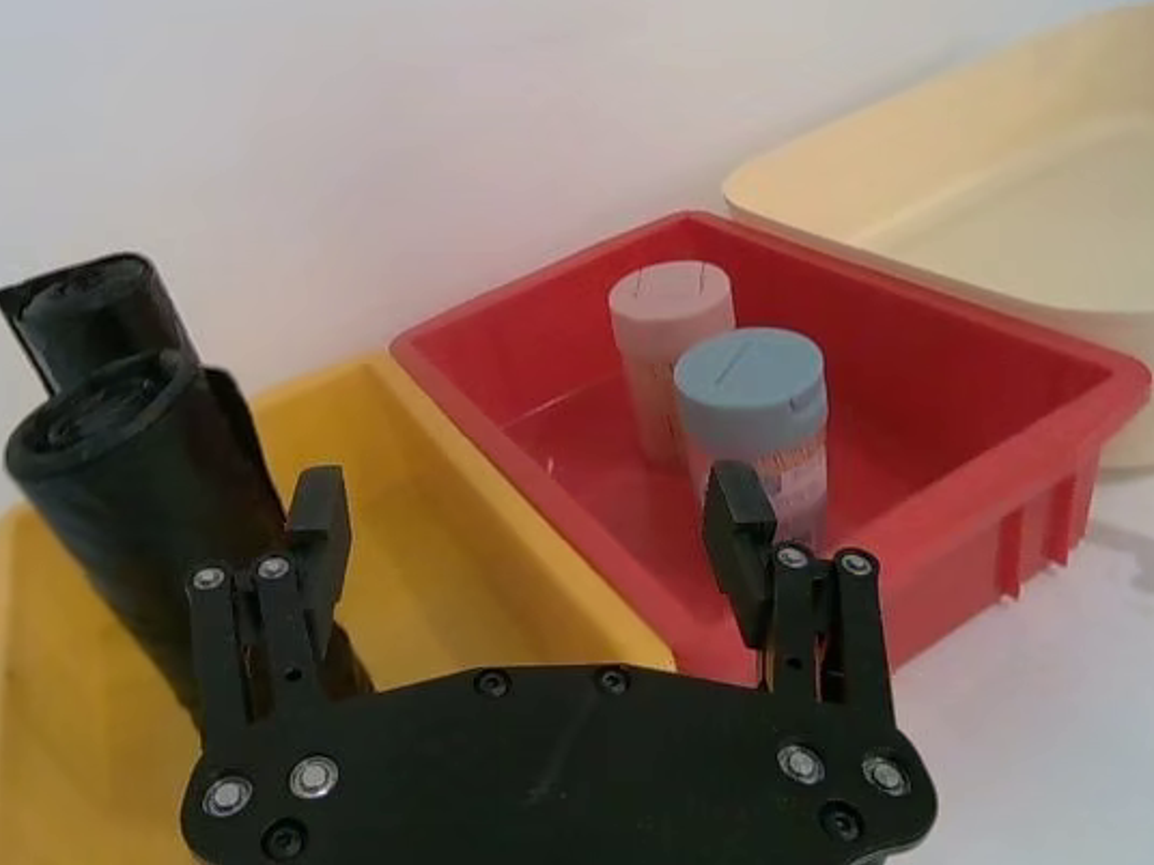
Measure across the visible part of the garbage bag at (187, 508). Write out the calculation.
Physical size: about 4.4 cm
Edges: (94, 579), (252, 460)
Size in pixels = sqrt((252 - 94)^2 + (579 - 460)^2) = 198 px
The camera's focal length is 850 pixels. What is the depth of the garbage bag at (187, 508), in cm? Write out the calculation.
Depth = focal length * physical size / size in pixels = 850 * 4.4 / 198 = 18.9 cm
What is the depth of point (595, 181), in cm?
50.5
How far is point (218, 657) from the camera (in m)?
0.132
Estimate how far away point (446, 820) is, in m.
0.095
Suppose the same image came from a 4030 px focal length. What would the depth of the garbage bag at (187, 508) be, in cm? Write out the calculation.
Depth = focal length * physical size / size in pixels = 4030 * 4.4 / 198 = 89.6 cm
